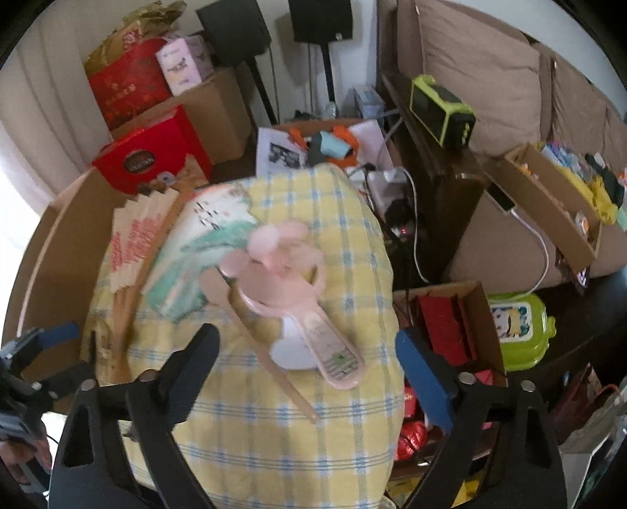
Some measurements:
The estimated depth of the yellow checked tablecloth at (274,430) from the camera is 158 mm.
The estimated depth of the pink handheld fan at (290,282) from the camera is 217 mm.
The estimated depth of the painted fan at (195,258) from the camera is 258 mm.
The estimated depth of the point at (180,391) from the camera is 64 mm.
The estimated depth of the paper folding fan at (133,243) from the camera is 266 mm.
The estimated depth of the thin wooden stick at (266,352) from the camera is 195 mm.
